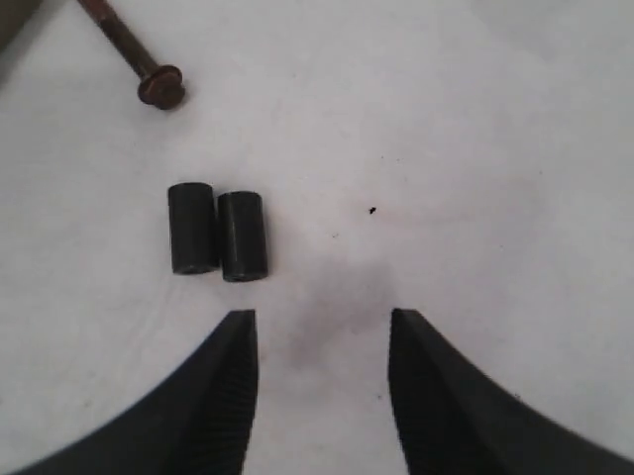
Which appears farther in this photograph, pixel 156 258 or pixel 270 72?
pixel 270 72

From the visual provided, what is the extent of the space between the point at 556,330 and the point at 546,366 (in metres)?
0.016

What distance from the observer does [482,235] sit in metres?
0.217

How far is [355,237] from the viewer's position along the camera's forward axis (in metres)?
0.210

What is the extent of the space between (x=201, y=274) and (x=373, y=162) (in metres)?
0.090

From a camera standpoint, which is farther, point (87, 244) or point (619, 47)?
point (619, 47)

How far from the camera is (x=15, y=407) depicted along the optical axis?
0.178 metres

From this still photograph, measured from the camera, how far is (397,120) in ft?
0.747

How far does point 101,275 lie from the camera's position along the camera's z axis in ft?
0.637

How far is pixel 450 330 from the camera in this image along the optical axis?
203 millimetres

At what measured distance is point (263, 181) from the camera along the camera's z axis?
0.212 metres

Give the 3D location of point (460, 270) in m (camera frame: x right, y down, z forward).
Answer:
(0.061, 0.023, 0.211)

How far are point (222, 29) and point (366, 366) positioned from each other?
0.165m

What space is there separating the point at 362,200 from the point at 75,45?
0.145 m

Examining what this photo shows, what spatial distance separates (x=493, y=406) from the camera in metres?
0.076

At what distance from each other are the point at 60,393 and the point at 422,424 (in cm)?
14.7

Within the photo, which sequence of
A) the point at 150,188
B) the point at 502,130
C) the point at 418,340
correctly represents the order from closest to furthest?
1. the point at 418,340
2. the point at 150,188
3. the point at 502,130

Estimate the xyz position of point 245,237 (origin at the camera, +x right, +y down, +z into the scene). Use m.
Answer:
(-0.028, 0.008, 0.189)

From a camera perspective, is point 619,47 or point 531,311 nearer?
point 531,311

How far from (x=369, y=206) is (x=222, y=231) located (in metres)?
0.066

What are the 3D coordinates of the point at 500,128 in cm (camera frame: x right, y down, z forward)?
(8.7, -4.2, 23.3)

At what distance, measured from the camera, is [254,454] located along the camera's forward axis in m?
0.183

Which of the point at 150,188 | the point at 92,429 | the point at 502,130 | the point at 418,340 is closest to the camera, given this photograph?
the point at 418,340
